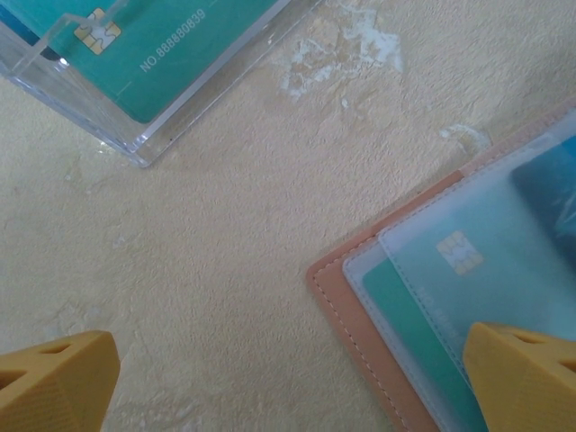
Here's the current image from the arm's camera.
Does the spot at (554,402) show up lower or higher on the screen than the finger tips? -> lower
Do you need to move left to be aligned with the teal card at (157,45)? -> yes
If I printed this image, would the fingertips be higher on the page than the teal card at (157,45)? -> no
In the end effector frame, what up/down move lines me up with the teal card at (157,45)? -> up: 2.8 in
